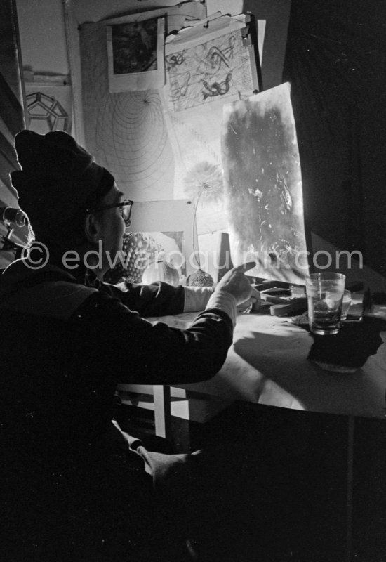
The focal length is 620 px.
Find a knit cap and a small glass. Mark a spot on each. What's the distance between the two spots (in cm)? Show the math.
Knit cap: at (56, 178), depth ~ 121.2 cm
Small glass: at (325, 301), depth ~ 133.8 cm
Offset across the image ~ 60.2 cm
Depth offset = 133.8 - 121.2 = 12.6 cm
Straight-line distance = sqrt(offset across the image**2 + depth offset**2) = sqrt(60.2**2 + 12.6**2) = 61.5 cm
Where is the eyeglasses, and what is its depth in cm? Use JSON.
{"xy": [122, 208], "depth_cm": 143.1}
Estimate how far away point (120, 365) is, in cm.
108.7
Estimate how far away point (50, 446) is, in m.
1.090
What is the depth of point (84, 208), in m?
1.249
